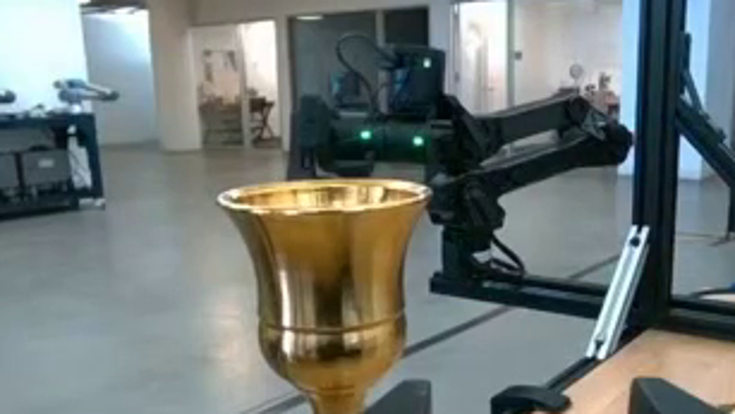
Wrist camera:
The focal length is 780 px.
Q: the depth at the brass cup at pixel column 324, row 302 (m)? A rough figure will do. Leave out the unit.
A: 0.12
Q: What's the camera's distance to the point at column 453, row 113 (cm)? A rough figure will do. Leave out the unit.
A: 90
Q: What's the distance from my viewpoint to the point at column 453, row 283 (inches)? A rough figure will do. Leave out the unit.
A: 36
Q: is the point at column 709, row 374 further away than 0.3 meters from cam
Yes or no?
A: yes
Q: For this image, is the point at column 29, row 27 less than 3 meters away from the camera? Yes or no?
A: no
